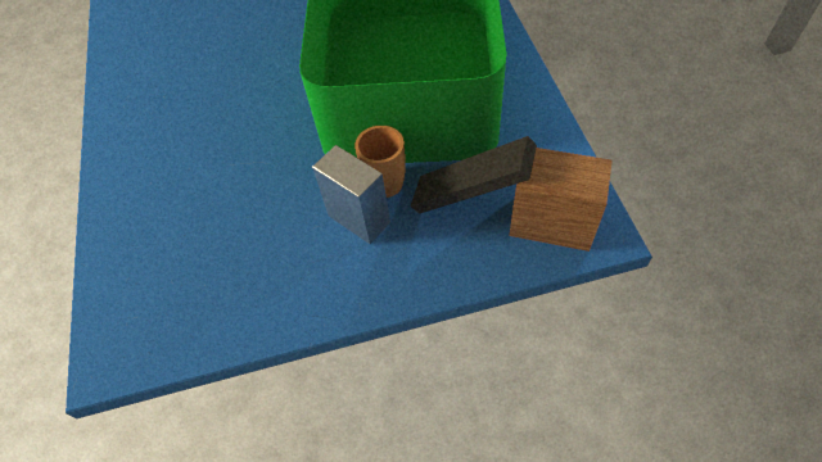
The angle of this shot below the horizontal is 58 deg.
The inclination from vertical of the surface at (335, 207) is 0 deg.
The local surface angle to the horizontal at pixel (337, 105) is 90 deg.
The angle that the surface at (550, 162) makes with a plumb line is 90 deg.
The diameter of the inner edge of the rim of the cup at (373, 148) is 0.057 m.
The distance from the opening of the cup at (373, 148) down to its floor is 0.088 m.
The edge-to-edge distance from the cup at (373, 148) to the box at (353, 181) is 0.016 m.
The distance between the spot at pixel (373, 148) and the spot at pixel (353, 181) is 0.123 m.
